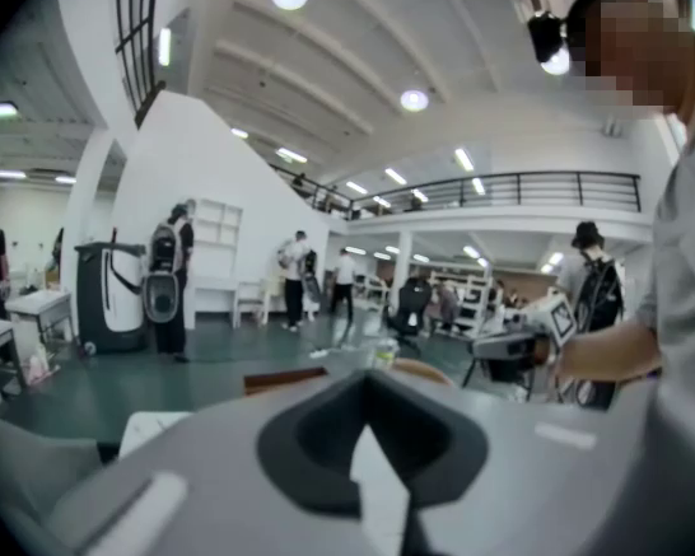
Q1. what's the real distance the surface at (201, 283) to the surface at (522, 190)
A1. ~5.55 m

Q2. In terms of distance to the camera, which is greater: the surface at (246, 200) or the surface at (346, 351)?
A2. the surface at (246, 200)

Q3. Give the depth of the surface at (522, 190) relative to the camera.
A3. ~2.60 m

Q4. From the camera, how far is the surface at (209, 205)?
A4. ~2.52 m

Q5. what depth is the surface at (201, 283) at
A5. ~2.28 m

